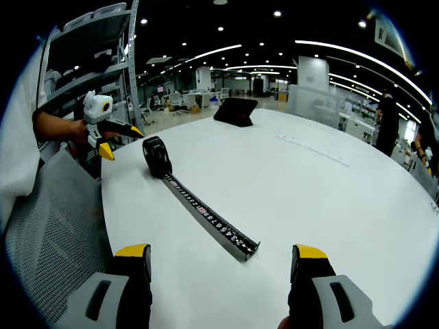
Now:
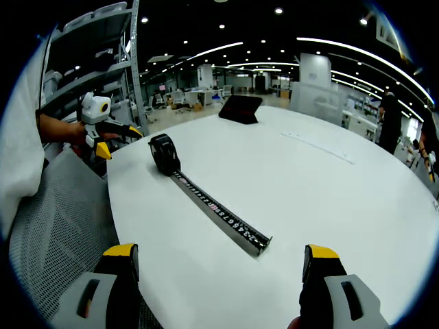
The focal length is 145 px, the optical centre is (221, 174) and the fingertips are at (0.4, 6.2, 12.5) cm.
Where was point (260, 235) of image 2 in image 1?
[248, 239]
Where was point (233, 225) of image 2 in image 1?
[221, 229]
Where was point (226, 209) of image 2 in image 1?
[214, 213]
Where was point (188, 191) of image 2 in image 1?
[178, 194]
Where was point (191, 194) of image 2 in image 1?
[181, 197]
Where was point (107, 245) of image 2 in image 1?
[98, 246]
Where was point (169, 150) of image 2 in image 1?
[160, 152]
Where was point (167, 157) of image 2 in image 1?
[158, 160]
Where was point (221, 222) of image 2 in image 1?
[209, 226]
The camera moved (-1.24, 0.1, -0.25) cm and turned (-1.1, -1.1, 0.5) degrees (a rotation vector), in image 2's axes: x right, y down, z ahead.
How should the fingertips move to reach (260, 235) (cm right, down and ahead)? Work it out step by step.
In image 1: (248, 239)
Lens distortion: small
With the camera's turn undone = (248, 239) rotated by (1.1, 1.1, -0.5) degrees = (251, 236)
Parallax in x = 251 - 260 = -9 px, too small to triangulate
Estimated depth ~ 17.2 cm
Right of the camera ~ 5.0 cm
Down from the camera ~ 7.9 cm
From the fingertips = (right, down, depth) - fingertips = (5.0, 7.9, 17.2) - (0.4, 6.2, 12.5) = (4.6, 1.7, 4.7) cm
Is that point where the fingertips would close? no
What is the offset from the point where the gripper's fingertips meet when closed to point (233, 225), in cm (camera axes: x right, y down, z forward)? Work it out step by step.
In image 1: (221, 229)
Lens distortion: small
With the camera's turn undone = (221, 229) rotated by (1.1, 1.1, -0.5) degrees = (224, 226)
Parallax in x = 224 - 233 = -9 px, too small to triangulate
Estimated depth ~ 19.0 cm
Right of the camera ~ 1.6 cm
Down from the camera ~ 7.0 cm
From the fingertips = (right, down, depth) - fingertips = (1.6, 7.0, 19.0) - (0.4, 6.2, 12.5) = (1.2, 0.8, 6.5) cm
Is that point where the fingertips would close? no
